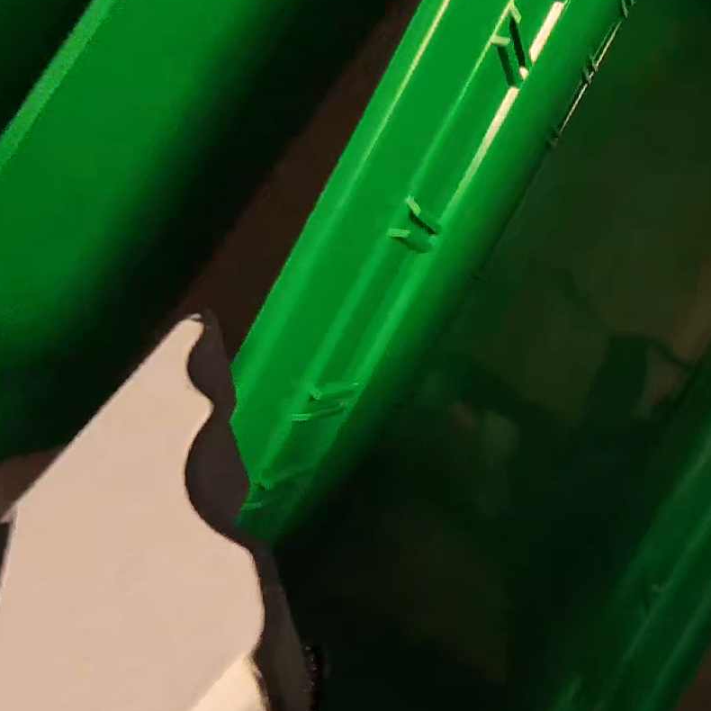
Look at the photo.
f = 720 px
<question>In terms of distance from the camera, by what margin does the spot at pixel (475, 600) exceed the spot at pixel (447, 278)?</question>
<answer>0.032 m</answer>
<question>In terms of distance from the camera, by what margin does the spot at pixel (211, 76) exceed the spot at pixel (138, 659)?</question>
<answer>0.119 m</answer>
<question>In terms of distance from the camera, by what margin does the spot at pixel (290, 47) exceed the spot at pixel (216, 0)?</question>
<answer>0.035 m</answer>
<question>Estimate the camera's range to the spot at pixel (6, 297).</question>
<answer>0.193 m</answer>
<question>The spot at pixel (211, 76) and the spot at pixel (475, 600): distance?</question>
<answer>0.167 m</answer>
